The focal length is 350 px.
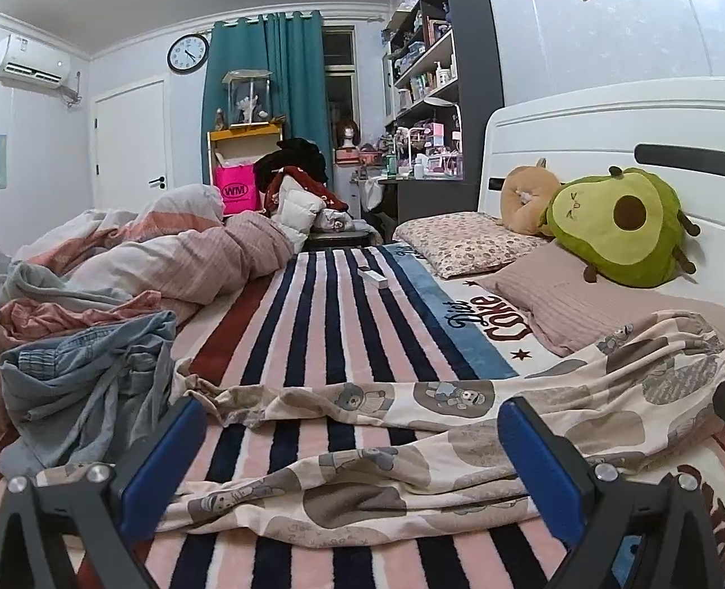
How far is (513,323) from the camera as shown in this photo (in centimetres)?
66.2

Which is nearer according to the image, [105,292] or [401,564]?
[401,564]

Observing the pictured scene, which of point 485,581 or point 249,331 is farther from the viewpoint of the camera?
point 249,331

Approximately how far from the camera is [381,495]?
0.291 metres

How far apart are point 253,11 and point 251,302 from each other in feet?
10.040

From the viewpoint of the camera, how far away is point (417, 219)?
1.517 meters

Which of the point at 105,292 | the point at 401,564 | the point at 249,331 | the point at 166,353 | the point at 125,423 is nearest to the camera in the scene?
the point at 401,564

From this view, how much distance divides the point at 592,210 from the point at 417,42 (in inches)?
72.07

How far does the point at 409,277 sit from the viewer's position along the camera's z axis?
3.334ft

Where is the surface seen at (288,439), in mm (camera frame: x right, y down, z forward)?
(-90, 177, 389)

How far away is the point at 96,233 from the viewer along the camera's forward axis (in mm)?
620

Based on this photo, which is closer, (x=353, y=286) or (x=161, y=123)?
(x=353, y=286)

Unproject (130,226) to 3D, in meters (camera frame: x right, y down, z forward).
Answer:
(-0.571, -0.171, 0.700)

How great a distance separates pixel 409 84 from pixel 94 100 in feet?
9.990

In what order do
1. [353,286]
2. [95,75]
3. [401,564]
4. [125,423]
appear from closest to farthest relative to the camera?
[401,564], [125,423], [353,286], [95,75]

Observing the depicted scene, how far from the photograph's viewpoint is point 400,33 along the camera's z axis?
2085 millimetres

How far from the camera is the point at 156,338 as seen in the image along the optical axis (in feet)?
1.324

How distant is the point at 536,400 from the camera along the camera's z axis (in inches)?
15.75

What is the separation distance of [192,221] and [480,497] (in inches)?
35.51

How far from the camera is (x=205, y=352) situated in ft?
1.994

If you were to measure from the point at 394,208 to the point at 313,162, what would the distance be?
2.334 ft

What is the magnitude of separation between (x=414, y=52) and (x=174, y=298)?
2107 millimetres

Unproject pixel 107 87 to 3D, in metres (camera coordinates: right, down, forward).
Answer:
(-2.500, -2.073, 2.235)
